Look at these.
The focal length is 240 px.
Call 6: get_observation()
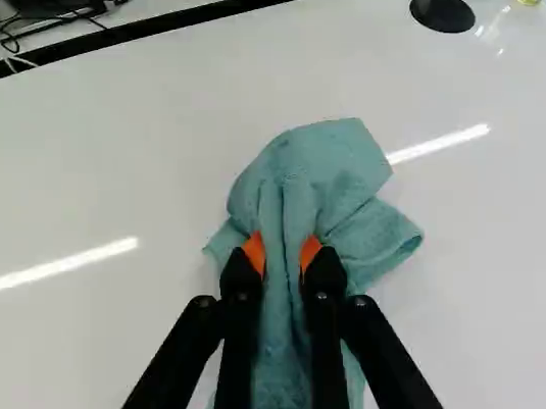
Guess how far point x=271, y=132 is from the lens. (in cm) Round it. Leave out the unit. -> 26
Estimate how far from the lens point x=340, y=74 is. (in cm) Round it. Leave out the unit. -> 28
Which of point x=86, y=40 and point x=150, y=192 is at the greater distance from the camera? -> point x=86, y=40
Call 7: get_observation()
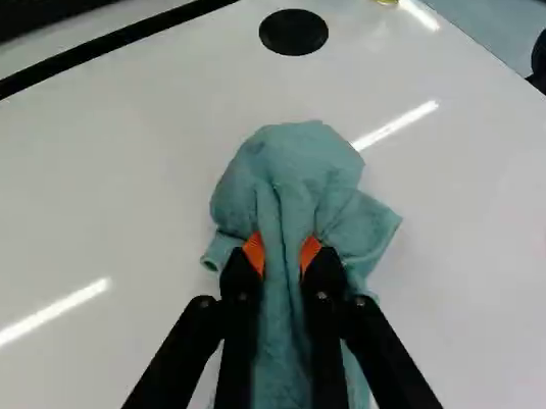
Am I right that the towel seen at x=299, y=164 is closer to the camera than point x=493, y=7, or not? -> Yes
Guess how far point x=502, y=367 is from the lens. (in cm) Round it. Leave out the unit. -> 17
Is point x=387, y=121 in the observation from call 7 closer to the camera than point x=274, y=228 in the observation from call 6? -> No
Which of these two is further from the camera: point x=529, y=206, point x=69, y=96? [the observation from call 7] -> point x=69, y=96
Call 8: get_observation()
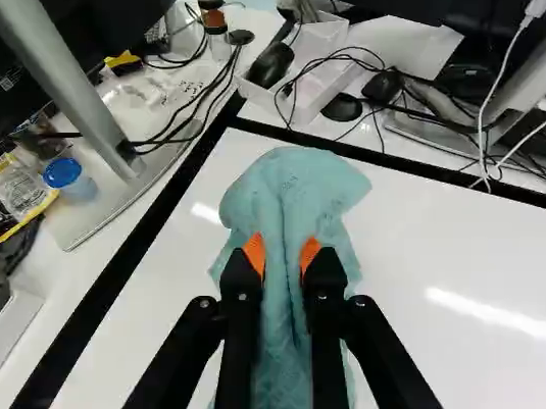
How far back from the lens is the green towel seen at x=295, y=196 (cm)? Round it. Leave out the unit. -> 14
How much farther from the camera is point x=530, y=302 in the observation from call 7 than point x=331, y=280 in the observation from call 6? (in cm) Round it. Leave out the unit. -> 7
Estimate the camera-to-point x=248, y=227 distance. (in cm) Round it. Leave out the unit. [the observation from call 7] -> 16
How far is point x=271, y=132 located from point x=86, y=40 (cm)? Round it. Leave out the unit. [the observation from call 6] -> 29
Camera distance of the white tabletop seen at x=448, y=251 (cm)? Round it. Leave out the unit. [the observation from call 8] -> 33
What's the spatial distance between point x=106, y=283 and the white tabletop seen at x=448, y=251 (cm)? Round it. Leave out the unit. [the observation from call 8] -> 51
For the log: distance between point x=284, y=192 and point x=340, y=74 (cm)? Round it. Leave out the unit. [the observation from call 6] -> 21
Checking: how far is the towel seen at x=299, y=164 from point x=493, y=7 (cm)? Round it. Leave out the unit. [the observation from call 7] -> 237
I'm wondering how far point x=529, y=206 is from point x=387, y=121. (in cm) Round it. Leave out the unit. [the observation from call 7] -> 15
